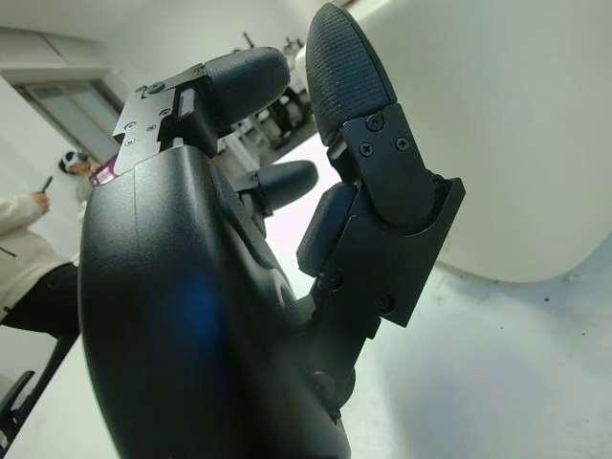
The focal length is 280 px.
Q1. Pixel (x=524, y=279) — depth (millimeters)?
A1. 112 mm

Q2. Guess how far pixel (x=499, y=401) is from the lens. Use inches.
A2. 3.5 in

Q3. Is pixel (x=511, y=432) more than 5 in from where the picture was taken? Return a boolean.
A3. false

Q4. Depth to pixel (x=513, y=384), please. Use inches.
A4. 3.5 in

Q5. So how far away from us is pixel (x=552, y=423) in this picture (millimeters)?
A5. 77 mm

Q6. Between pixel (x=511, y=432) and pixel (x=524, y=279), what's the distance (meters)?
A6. 0.057 m

